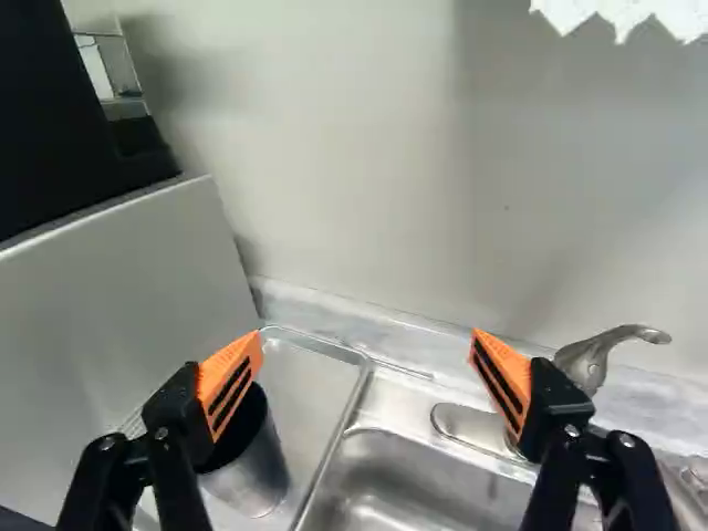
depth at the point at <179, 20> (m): 0.326
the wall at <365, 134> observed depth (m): 0.327
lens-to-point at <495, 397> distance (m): 0.149
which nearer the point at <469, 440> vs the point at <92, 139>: point at <92, 139>
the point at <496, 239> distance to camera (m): 0.341
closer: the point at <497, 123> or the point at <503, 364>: point at <503, 364>
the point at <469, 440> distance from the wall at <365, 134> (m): 0.443
